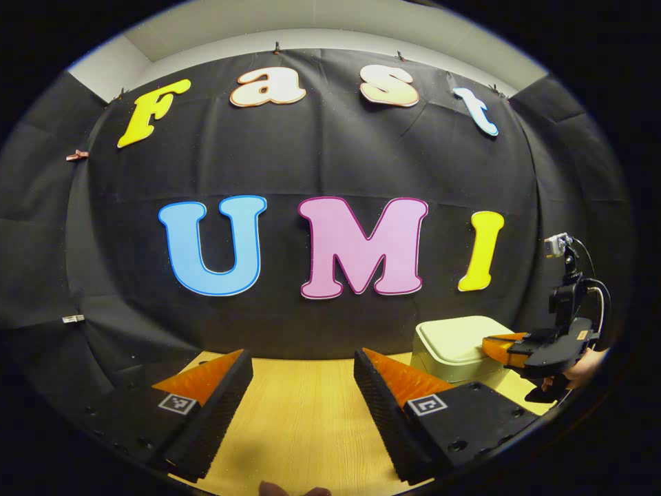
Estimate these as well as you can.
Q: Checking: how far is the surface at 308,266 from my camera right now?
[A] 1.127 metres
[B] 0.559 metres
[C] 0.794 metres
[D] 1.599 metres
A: [B]
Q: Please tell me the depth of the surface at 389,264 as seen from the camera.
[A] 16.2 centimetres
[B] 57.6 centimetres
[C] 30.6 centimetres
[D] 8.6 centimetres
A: [B]
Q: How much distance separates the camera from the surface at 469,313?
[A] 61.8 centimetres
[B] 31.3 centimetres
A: [A]
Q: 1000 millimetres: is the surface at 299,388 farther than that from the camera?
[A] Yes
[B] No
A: [B]
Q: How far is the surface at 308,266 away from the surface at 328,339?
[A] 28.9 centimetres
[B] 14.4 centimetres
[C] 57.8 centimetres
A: [A]
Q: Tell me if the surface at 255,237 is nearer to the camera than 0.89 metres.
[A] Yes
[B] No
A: [A]
